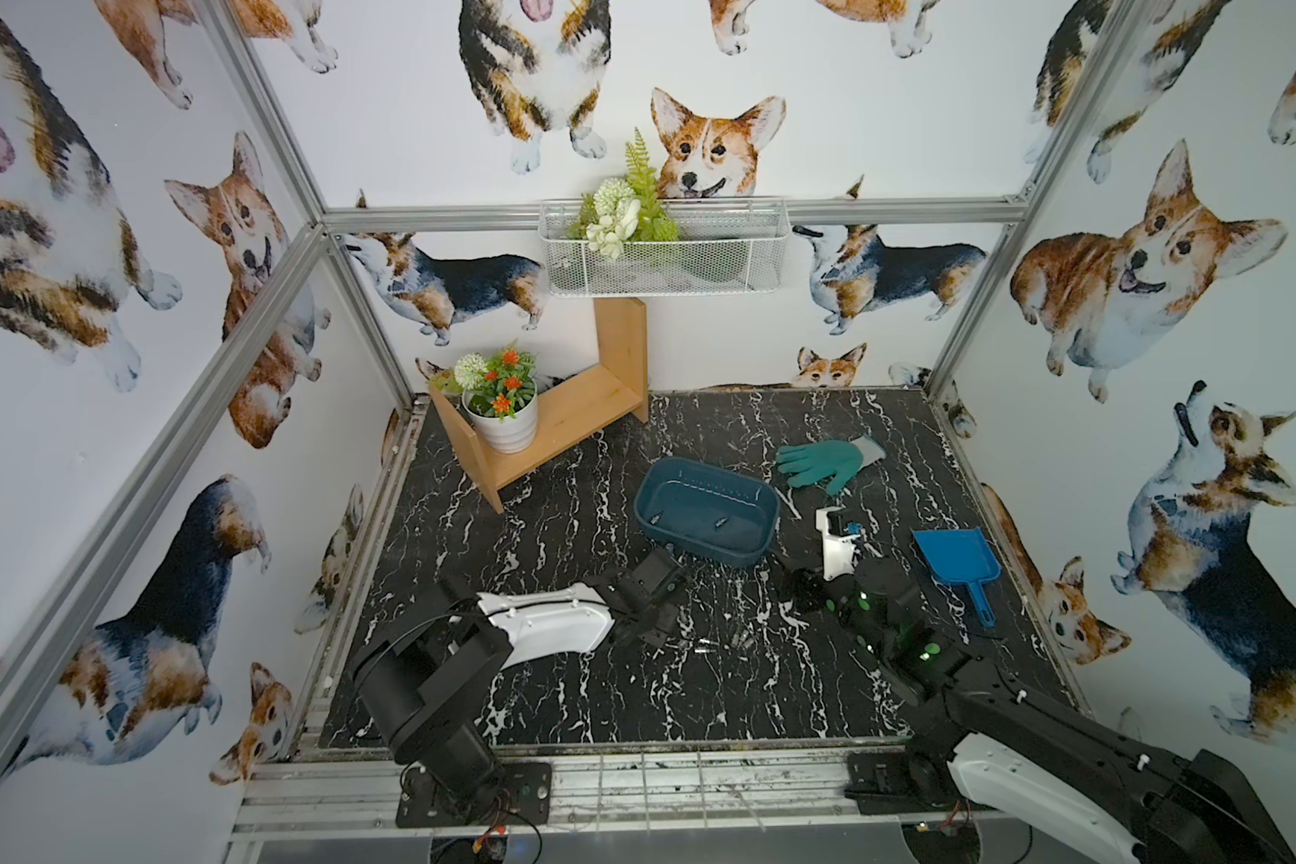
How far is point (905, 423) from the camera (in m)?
1.19
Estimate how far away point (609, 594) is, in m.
0.68
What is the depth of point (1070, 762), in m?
0.49
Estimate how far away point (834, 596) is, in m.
0.72
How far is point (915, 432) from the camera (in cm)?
117.4
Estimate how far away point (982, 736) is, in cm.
64.9
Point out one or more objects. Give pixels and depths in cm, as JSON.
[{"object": "teal plastic storage box", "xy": [710, 512], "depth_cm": 105.3}, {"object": "wooden shelf", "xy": [573, 411], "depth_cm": 113.8}, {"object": "blue plastic dustpan", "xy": [956, 556], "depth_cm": 97.8}, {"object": "white pot with flowers", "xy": [499, 394], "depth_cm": 94.1}, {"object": "green work glove", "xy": [805, 464], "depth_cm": 109.8}]
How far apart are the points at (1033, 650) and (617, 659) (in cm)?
65.5
